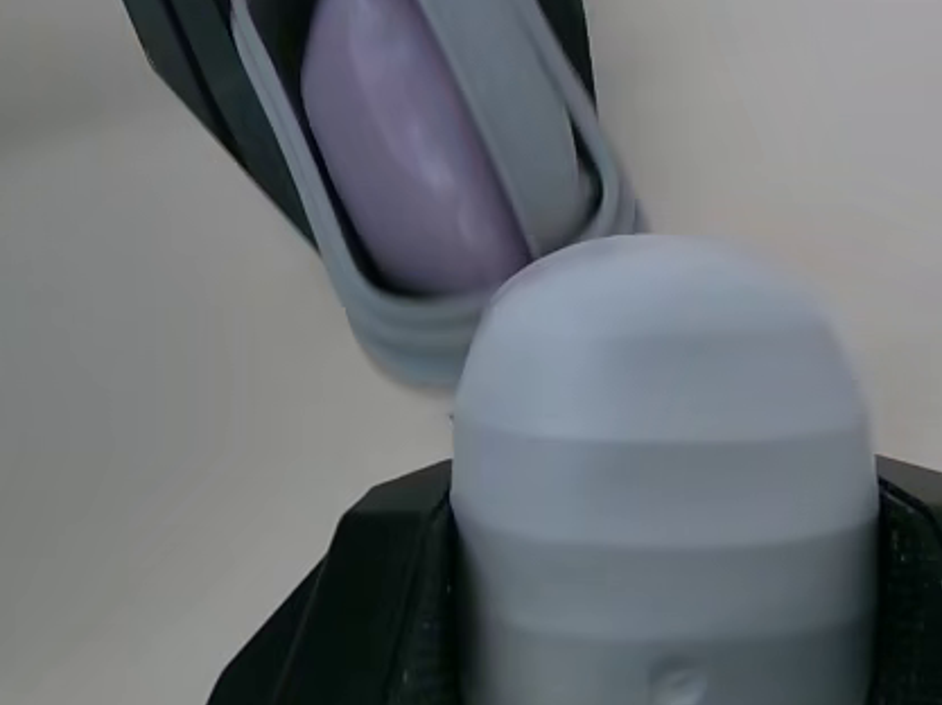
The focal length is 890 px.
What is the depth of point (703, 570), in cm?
7.4
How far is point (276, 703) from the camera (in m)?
0.062
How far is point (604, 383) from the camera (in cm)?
7.5
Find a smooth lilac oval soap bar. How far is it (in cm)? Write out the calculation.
Pixel: (405, 154)
Edges: (328, 167), (464, 106)
Span in pixels = √((464 − 328)² + (167 − 106)²) = 149 px
Physical span ≈ 1.9 cm
Depth = focal length × physical span / span in pixels = 890 × 1.9 / 149 = 11.3 cm
